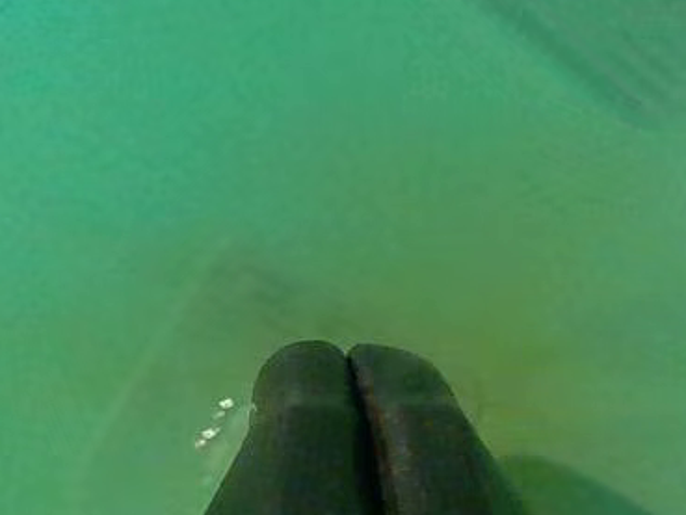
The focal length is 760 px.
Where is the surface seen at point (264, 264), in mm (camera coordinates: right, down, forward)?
(-11, 1, 109)

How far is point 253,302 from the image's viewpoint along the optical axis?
0.11 metres

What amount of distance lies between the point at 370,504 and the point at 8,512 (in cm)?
7.6

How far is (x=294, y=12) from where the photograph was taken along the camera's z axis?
10.2cm

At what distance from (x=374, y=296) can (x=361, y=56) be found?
0.03 metres

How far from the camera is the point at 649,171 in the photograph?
109mm

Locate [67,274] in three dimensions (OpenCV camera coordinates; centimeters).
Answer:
(-4.0, 0.2, 10.7)

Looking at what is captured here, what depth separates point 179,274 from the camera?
0.11 m

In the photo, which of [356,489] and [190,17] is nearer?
[356,489]

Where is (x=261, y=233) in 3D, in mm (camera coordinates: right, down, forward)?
(-12, -3, 108)

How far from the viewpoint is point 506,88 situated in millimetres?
105

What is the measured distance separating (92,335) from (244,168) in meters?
0.03

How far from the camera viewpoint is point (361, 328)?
0.11 meters

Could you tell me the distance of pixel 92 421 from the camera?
11.1cm

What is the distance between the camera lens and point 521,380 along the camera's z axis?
0.11m

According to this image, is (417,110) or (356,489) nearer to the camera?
(356,489)

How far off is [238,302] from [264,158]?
21 millimetres

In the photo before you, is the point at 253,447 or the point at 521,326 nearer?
the point at 253,447

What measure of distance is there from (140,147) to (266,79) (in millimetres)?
20

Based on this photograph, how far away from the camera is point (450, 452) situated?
0.07 m
